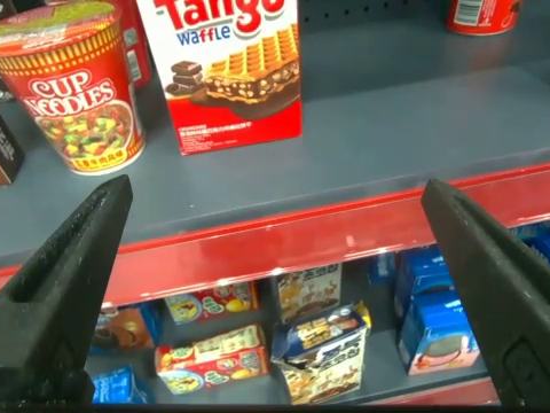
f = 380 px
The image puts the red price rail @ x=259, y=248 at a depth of 9.6 inches.
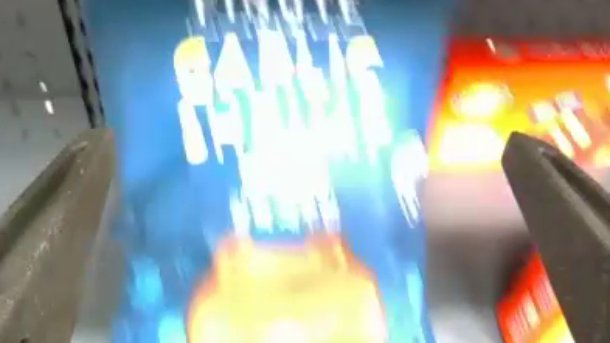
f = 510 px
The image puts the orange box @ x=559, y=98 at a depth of 15.9 inches.
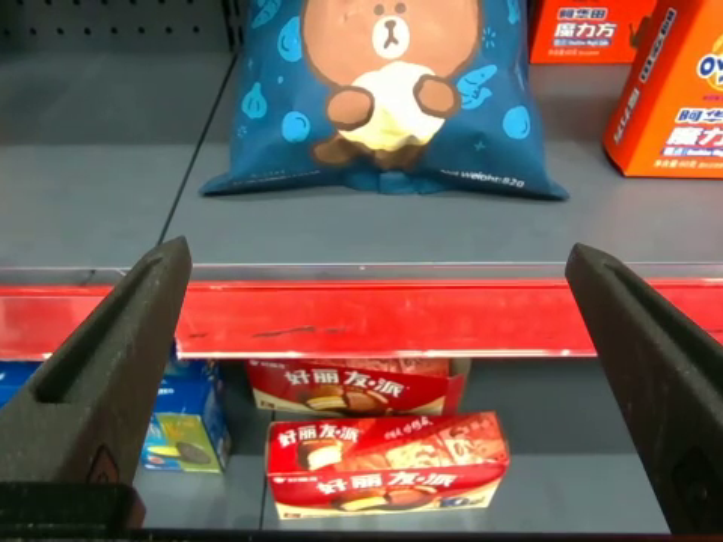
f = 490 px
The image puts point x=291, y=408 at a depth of 24.5 inches.
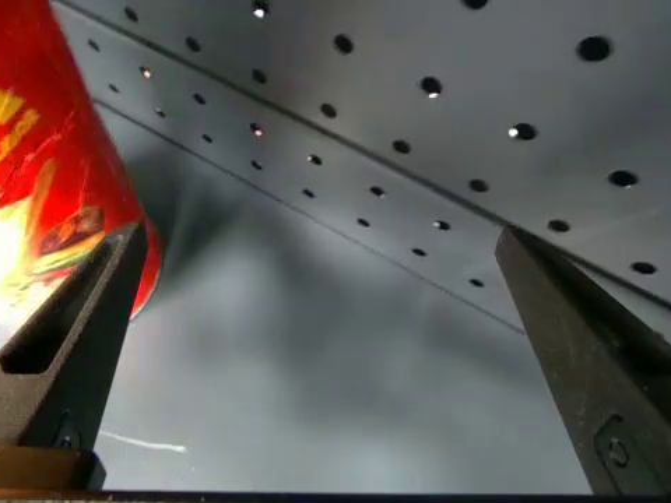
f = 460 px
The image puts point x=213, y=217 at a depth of 8.3 inches.
